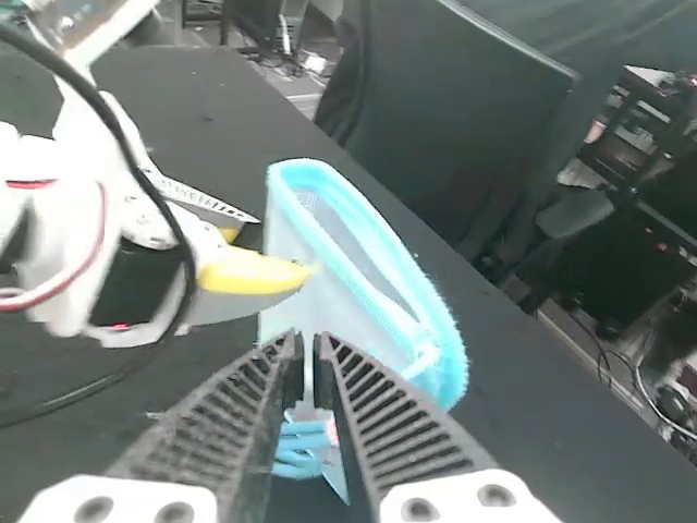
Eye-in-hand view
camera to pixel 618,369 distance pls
147.4 cm, roughly.

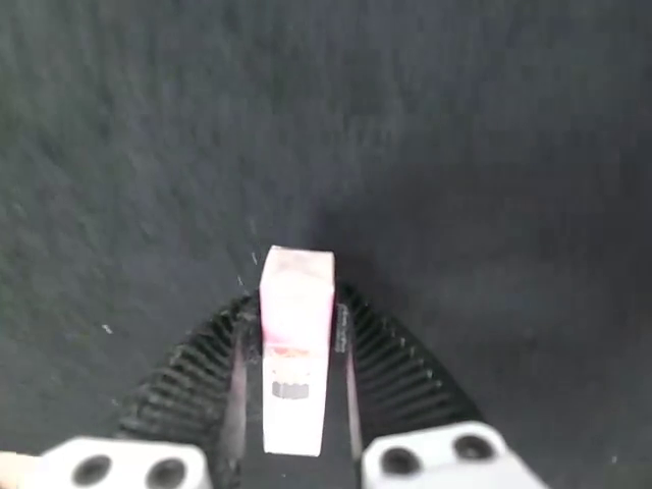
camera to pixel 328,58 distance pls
10.6 cm, roughly.

